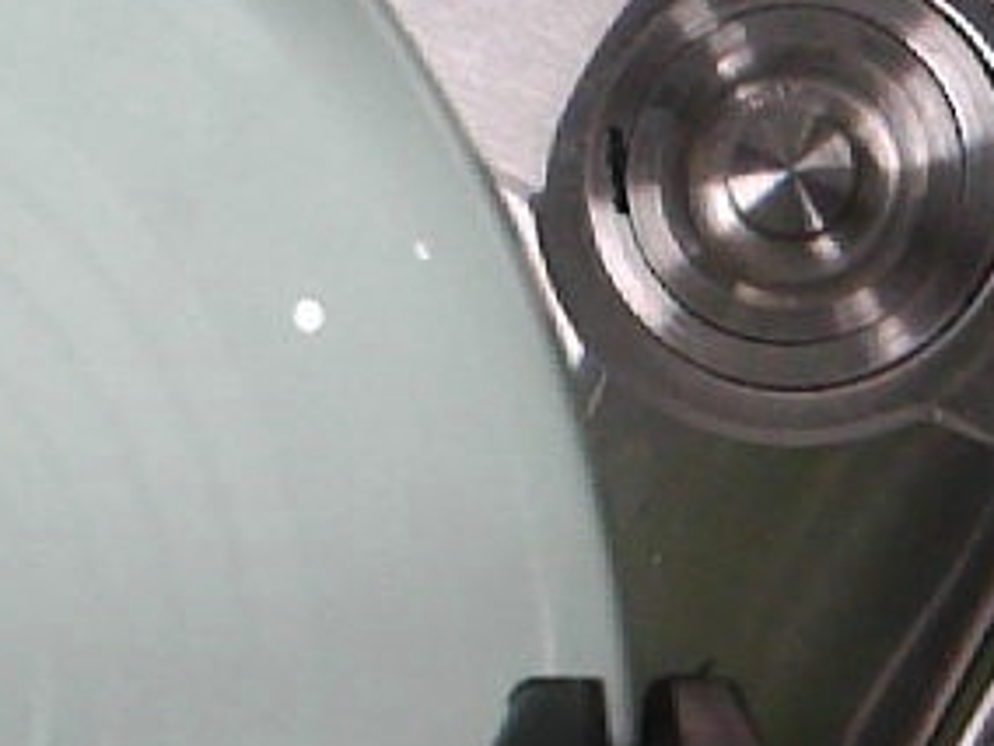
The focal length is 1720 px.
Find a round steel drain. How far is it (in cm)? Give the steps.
Position in the image: (785, 197)
Endpoints: (597, 58), (991, 280)
Size in the image = √((991 - 597)² + (280 - 58)²) = 452 px
Actual size ≈ 11.4 cm
Depth = focal length · actual size / size in the image = 1720 · 11.4 / 452 = 43.4 cm
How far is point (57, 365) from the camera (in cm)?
15.9
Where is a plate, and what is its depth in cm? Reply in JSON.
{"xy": [54, 506], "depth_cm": 16.0}
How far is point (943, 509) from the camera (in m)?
0.402
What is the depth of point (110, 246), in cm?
15.6
